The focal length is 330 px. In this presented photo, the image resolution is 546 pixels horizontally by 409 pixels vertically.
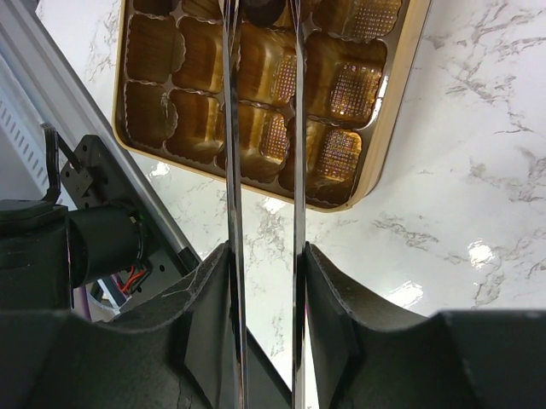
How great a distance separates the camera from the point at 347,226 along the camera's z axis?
0.757 feet

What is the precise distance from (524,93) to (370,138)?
0.308ft

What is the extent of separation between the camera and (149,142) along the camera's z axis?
0.24 metres

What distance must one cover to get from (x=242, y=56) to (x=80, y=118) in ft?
0.71

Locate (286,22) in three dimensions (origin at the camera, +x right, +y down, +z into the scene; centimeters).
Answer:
(0.8, -10.5, 19.0)

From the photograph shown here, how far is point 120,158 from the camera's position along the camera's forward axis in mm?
312

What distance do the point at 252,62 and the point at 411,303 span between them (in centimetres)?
18.7

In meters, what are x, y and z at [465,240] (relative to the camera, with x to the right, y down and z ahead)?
(0.117, 0.021, 0.200)

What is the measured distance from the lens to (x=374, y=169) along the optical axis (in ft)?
0.59

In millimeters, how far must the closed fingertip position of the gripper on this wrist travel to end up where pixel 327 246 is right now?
100

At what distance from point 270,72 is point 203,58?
4.5cm

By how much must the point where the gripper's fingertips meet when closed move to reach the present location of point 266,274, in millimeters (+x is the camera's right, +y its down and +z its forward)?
(-2, 34, 116)

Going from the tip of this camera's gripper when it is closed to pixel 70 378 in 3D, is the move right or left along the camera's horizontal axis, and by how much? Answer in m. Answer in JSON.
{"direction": "left", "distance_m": 0.019}

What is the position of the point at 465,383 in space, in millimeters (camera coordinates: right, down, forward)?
(19, 18, 33)

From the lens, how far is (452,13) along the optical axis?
0.610 feet

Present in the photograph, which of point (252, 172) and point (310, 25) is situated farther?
point (252, 172)

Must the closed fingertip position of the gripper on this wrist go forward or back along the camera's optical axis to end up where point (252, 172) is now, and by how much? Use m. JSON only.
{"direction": "forward", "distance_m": 0.055}

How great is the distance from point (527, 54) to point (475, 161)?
5.9 centimetres

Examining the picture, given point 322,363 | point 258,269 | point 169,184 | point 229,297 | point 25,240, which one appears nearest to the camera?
point 322,363

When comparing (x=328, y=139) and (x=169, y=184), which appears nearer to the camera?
(x=328, y=139)

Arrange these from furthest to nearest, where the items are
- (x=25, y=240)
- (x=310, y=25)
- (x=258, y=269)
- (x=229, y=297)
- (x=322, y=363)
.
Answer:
(x=258, y=269), (x=25, y=240), (x=310, y=25), (x=229, y=297), (x=322, y=363)

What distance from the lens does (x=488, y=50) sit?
18.1 centimetres

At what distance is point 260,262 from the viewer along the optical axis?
26.6 cm

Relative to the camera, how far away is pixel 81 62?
0.32 metres

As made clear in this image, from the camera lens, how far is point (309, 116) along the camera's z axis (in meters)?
0.21

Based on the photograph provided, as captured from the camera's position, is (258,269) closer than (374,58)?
No

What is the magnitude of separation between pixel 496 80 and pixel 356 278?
146 mm
